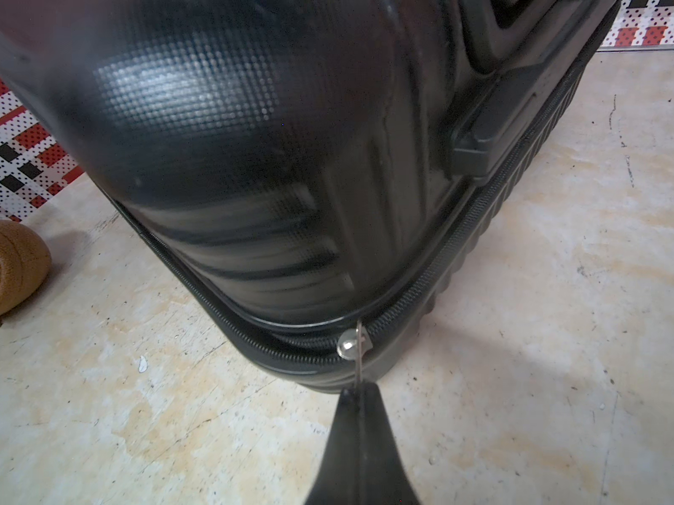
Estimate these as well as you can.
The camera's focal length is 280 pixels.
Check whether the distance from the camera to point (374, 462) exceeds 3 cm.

yes

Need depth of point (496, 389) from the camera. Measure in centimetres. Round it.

The depth is 18 cm.

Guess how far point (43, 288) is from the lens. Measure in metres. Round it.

Roughly 0.37 m from the viewpoint.

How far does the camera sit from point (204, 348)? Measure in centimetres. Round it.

That's 26 cm.

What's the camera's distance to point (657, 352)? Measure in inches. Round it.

7 in, roughly.

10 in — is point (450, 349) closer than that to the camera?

yes

